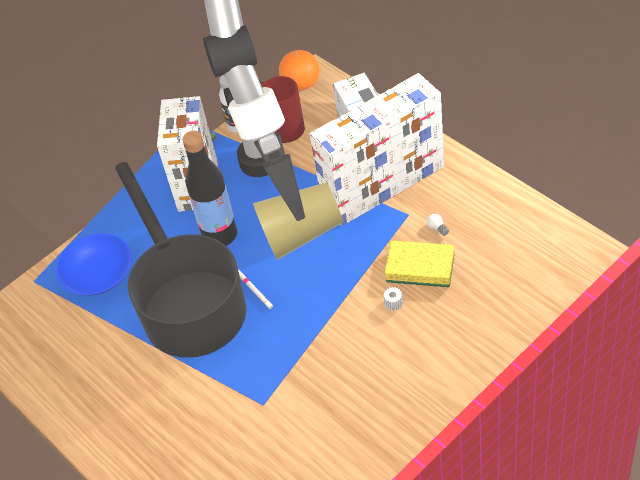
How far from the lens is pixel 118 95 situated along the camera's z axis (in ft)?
10.728

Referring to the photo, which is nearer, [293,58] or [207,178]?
[207,178]

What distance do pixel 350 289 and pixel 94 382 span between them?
42.1 cm

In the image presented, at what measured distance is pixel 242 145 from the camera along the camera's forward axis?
2036 mm

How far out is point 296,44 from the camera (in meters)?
3.318

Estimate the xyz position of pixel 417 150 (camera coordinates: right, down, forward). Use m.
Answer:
(0.159, -0.146, 1.926)

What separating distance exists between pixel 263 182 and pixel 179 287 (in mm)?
252

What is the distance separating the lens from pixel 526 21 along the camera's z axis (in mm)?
3270

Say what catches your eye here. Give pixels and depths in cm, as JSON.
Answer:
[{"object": "sponge", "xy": [419, 263], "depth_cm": 184.5}, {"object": "bulb", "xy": [437, 224], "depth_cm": 189.8}]

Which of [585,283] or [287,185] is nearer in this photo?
[287,185]

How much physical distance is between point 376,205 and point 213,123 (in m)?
1.283

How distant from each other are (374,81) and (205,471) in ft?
5.612

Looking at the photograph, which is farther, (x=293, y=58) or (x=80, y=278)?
(x=293, y=58)

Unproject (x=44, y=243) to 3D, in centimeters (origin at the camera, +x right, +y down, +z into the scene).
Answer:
(-69.1, 0.9, 296.0)

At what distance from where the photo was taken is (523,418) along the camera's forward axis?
66.91 inches

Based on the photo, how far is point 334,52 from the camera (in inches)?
129.12

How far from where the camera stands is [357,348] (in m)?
1.791

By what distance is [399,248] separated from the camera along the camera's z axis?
6.129ft
